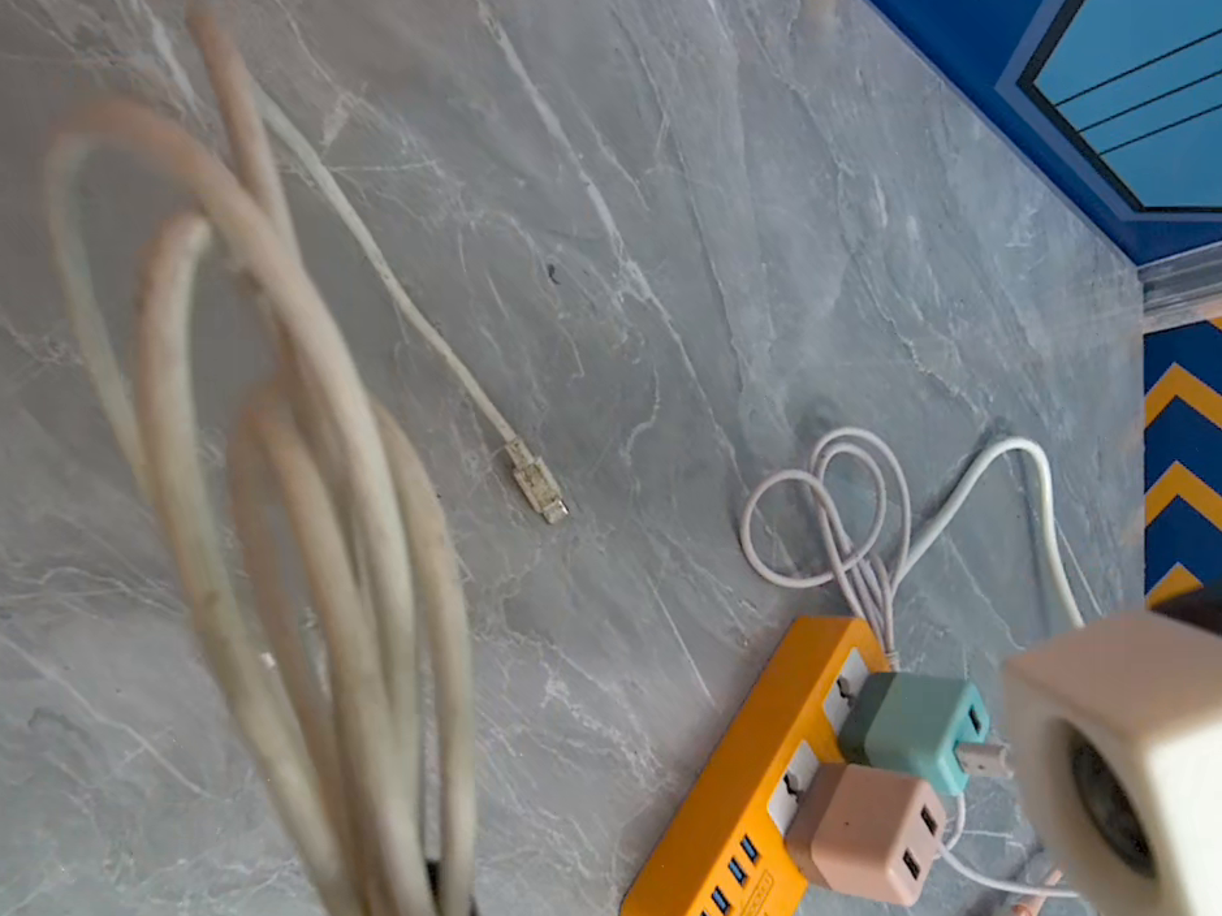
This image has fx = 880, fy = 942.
Input: Looking at the picture, what's the actual width of the plug at x=869, y=820 (millimeters)?
Output: 51 mm
Input: How far into the scene is the plug at x=869, y=820, counting from the camera (millimeters)?
Output: 319 mm
Input: Where along the depth axis is the orange power strip, counting from the camera (millimeters)?
Output: 313 mm
